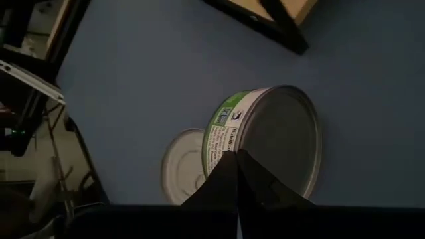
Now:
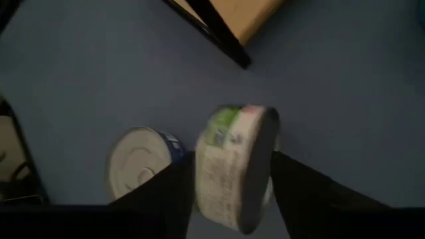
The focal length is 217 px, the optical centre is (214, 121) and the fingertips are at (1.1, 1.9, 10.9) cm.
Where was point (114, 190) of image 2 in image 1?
[171, 196]
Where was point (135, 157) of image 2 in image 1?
[188, 160]
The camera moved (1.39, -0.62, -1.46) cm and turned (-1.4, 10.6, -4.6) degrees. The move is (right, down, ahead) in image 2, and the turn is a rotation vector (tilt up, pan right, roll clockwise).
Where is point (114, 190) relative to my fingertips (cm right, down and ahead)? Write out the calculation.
Same point in image 1: (171, 196)
Lens distortion: small
With the camera's turn undone = (171, 196) rotated by (1.4, -10.6, 4.6) degrees = (122, 189)
Parallax in x = 122 - 114 = 8 px, too small to triangulate
Depth ~ 20.7 cm
Right of the camera = (x - centre x) * depth / focal length = (114 - 214) * 20.7 / 217 = -9.5 cm
Down from the camera = (y - centre y) * depth / focal length = (190 - 121) * 20.7 / 217 = 6.6 cm
From the fingertips = (right, down, depth) - fingertips = (-9.5, 6.6, 20.7) - (1.1, 1.9, 10.9) = (-10.6, 4.7, 9.8) cm
Between the fingers? no
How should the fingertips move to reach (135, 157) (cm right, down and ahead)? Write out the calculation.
Same point in image 1: (188, 160)
Lens distortion: small
With the camera's turn undone = (188, 160) rotated by (1.4, -10.6, 4.6) degrees = (143, 152)
Parallax in x = 143 - 135 = 8 px, too small to triangulate
Depth ~ 20.4 cm
Right of the camera = (x - centre x) * depth / focal length = (135 - 214) * 20.4 / 217 = -7.4 cm
Down from the camera = (y - centre y) * depth / focal length = (157 - 121) * 20.4 / 217 = 3.4 cm
From the fingertips = (right, down, depth) - fingertips = (-7.4, 3.4, 20.4) - (1.1, 1.9, 10.9) = (-8.5, 1.5, 9.5) cm
Between the fingers? no
